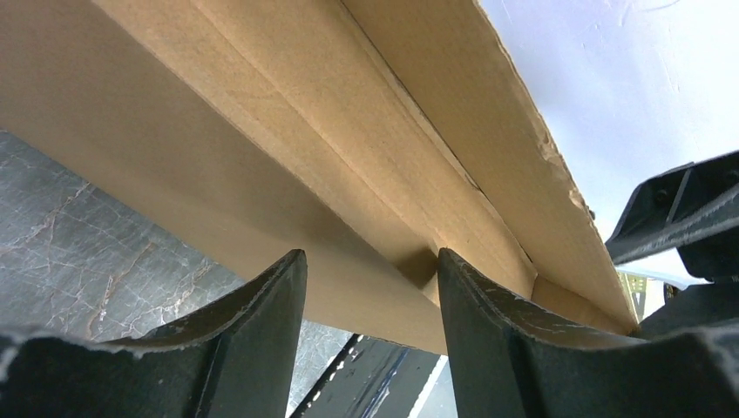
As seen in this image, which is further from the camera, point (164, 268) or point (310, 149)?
point (164, 268)

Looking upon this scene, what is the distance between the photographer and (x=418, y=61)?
128 millimetres

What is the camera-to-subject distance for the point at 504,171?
6.02 inches

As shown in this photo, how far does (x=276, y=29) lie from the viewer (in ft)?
0.362

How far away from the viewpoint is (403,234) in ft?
0.458

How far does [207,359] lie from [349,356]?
307 mm

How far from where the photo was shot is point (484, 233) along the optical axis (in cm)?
17.5

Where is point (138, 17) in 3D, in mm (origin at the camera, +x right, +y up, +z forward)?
(-55, 44, 86)

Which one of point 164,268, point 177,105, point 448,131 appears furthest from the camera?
point 164,268

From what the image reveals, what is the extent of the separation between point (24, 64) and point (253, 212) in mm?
84

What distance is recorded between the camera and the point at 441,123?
14.8cm

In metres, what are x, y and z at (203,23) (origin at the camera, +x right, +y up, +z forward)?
(-0.044, 0.048, 0.096)

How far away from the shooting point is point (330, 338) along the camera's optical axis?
334mm

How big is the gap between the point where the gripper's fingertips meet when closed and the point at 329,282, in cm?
4.2

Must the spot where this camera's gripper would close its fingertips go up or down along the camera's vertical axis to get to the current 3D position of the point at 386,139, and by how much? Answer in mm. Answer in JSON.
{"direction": "up", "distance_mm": 44}

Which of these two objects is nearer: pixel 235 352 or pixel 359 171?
pixel 235 352

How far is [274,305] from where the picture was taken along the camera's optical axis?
0.102m

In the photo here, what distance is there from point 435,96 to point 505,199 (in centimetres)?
6.1

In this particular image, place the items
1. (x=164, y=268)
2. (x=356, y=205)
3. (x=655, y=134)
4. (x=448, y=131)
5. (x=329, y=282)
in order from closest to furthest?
1. (x=356, y=205)
2. (x=448, y=131)
3. (x=329, y=282)
4. (x=164, y=268)
5. (x=655, y=134)

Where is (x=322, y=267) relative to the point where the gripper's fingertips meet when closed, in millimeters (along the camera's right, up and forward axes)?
(-22, -7, 19)

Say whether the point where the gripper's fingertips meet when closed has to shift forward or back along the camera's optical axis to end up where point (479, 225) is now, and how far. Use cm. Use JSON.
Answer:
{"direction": "forward", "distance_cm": 2.3}

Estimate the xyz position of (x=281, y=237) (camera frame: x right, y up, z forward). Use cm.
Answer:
(-4.0, -1.1, 15.9)

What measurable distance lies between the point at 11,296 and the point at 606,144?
0.749 metres

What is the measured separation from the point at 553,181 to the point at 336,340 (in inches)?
10.10

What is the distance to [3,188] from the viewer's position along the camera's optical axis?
0.627 ft

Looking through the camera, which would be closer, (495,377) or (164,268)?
(495,377)

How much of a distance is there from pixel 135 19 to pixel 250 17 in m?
0.030
